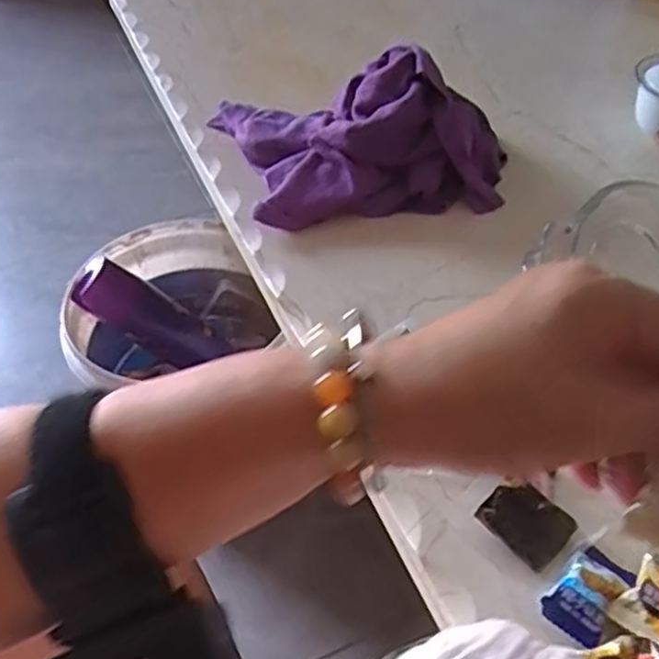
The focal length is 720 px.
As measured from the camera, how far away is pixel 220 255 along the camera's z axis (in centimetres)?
89.6

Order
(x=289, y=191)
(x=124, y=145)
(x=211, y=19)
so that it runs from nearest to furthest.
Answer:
(x=289, y=191)
(x=211, y=19)
(x=124, y=145)

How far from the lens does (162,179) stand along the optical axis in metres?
1.289

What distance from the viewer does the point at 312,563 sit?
0.944 meters

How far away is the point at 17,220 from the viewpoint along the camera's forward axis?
1.247 metres

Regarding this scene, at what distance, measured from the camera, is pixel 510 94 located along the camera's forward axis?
0.656m

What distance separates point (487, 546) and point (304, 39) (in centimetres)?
55.1

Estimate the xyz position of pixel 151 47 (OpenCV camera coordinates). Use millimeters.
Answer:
(-178, -284, 721)

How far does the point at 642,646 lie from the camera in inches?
12.48

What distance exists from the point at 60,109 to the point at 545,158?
3.816 feet

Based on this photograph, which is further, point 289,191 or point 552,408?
point 289,191

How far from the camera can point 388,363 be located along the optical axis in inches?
8.51

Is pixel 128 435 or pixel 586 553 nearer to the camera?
pixel 128 435

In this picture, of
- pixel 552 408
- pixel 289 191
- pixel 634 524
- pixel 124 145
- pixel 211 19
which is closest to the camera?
pixel 552 408

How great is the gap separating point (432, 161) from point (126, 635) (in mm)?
399

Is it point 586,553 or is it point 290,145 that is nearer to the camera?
point 586,553

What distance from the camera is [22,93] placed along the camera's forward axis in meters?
1.508

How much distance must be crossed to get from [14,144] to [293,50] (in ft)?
2.846

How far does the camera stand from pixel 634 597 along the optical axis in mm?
335

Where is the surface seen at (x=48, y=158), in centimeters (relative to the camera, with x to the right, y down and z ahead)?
(-52.2, -31.8, 133.0)

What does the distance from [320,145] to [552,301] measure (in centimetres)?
35.2

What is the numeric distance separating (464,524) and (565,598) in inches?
2.39

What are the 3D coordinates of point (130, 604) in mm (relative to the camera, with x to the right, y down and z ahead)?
(-64, 89, 232)
